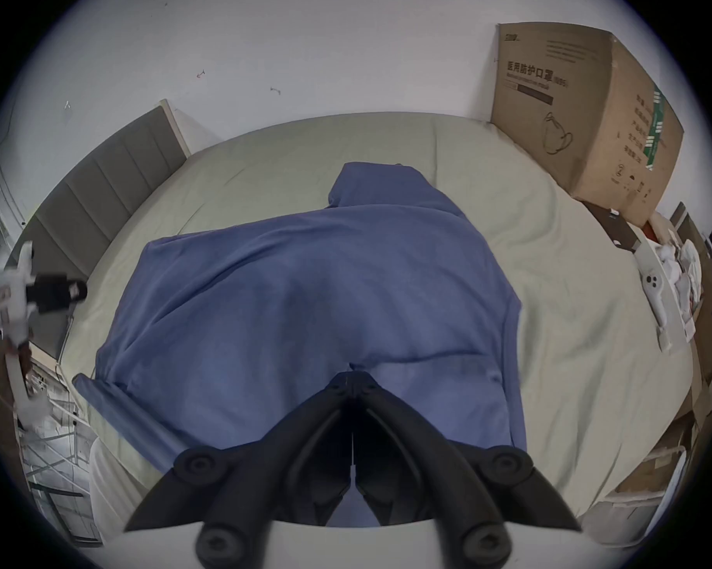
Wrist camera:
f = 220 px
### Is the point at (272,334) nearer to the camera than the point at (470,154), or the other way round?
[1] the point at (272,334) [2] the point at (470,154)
[1] the point at (272,334)

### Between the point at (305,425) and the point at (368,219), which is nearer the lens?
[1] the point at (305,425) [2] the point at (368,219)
[1] the point at (305,425)

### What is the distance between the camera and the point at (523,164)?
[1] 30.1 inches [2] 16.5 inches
[2] 16.5 inches

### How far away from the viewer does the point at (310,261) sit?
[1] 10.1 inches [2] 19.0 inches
[1] 10.1 inches

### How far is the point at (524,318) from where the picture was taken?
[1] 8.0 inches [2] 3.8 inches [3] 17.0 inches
[1] 8.0 inches

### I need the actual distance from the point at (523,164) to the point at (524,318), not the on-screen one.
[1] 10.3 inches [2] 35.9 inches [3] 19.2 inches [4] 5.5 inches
[3] 19.2 inches

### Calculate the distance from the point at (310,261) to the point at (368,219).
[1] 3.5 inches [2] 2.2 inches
[1] 3.5 inches

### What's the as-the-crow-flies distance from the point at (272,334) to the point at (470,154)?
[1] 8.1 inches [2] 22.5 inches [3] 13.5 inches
[2] 22.5 inches

